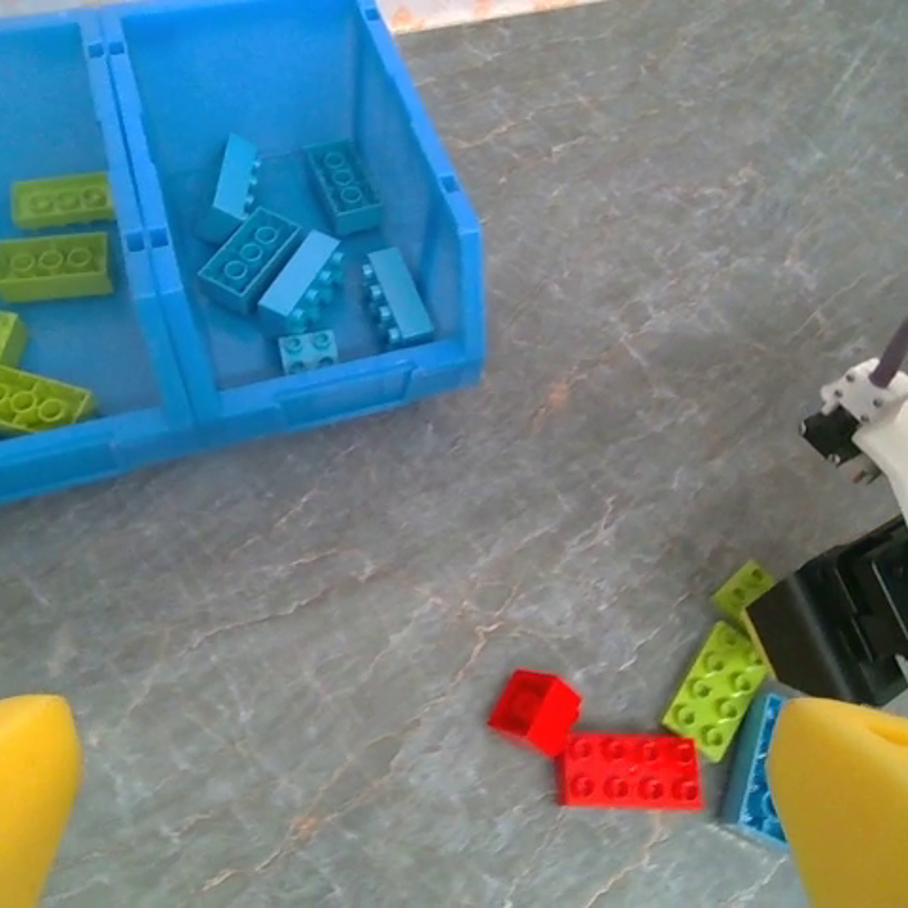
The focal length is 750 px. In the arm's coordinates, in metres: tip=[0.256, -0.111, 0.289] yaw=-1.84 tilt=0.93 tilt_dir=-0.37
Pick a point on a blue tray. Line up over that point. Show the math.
Blue tray: pixel (328, 401)
Where the gripper would land: (355, 804)
Offset right in the image ≈ -0.022 m
Offset up in the image ≈ 0.188 m
Image right, in the arm's axes = (cos(yaw), sin(yaw)) = (cos(-1.84), sin(-1.84)) = (-0.266, -0.964)
Image up, in the arm's axes = (-sin(yaw), cos(yaw)) = (0.964, -0.266)
Move = offset right · image right + offset up · image up = -0.022 · (-0.266, -0.964) + 0.188 · (0.964, -0.266) = (0.187, -0.029) m
New position = tip + move = (0.256, -0.111) + (0.187, -0.029) = (0.443, -0.140) m
Distance to move = √(0.187² + (-0.029)²) = 0.189 m
Already lined up (within 0.02 m)? 0.189 ≥ 0.02, so no
